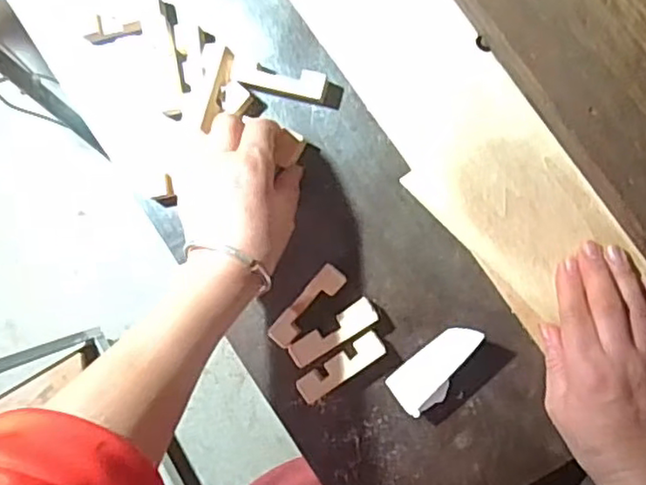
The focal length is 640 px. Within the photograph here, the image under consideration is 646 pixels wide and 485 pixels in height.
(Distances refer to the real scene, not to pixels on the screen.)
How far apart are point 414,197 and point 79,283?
103.5cm

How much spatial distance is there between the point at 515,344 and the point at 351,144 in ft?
0.70

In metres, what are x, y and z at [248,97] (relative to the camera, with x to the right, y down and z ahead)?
(-0.063, -0.123, 0.542)

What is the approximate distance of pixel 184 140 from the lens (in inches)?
20.88

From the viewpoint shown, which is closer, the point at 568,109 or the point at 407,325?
the point at 568,109

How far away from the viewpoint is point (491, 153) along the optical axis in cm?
51.6

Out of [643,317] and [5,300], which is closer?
[643,317]

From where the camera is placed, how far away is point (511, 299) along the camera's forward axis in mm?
519

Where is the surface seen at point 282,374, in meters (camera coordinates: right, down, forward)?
(-0.035, 0.113, 0.545)

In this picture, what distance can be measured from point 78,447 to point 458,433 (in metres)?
0.32

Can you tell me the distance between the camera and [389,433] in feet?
1.77

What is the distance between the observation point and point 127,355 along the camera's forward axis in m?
0.39

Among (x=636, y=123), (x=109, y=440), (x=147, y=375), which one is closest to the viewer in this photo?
(x=109, y=440)

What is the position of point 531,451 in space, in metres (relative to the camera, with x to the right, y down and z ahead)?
(0.167, 0.168, 0.524)

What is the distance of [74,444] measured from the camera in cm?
32.4

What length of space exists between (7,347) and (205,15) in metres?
1.11

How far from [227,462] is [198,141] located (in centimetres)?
99.7

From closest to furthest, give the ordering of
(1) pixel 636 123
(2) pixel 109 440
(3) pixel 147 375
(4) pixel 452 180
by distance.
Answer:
(2) pixel 109 440 < (3) pixel 147 375 < (1) pixel 636 123 < (4) pixel 452 180

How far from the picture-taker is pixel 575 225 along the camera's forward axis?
508mm

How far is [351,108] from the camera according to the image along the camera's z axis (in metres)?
0.54

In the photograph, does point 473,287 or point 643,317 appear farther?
point 473,287

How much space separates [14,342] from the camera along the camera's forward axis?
4.553ft

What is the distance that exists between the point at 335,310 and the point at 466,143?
171 millimetres
